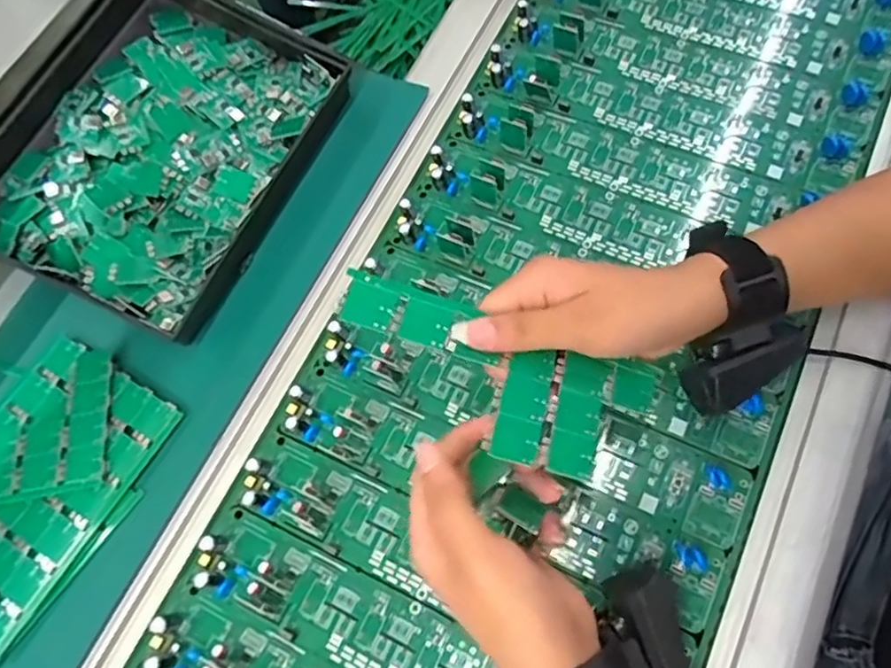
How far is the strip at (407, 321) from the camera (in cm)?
29.9
